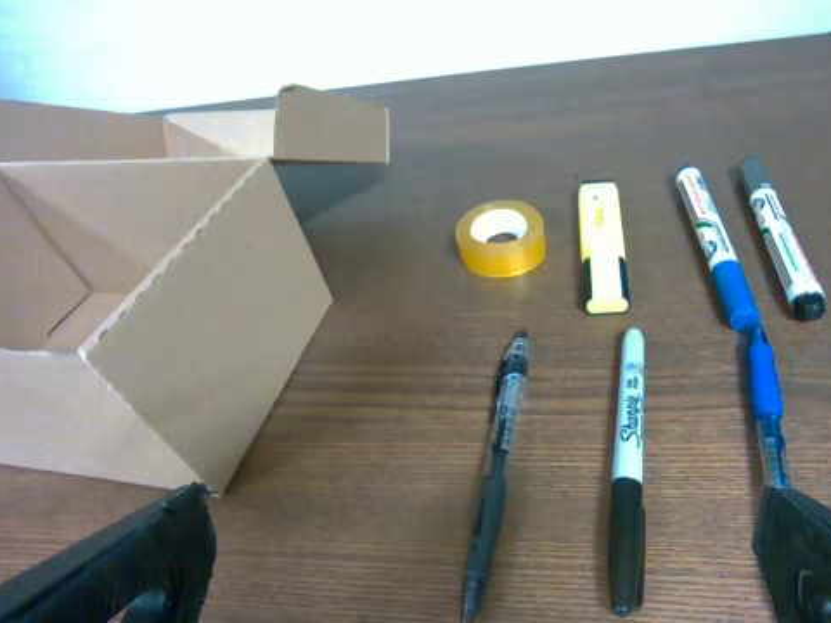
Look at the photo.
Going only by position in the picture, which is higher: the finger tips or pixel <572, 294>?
pixel <572, 294>
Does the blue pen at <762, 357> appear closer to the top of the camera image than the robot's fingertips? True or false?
true
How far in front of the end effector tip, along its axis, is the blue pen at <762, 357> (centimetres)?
15.6 cm
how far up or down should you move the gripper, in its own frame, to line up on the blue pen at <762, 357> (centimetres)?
down 5.7 cm
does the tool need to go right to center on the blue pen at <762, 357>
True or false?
true
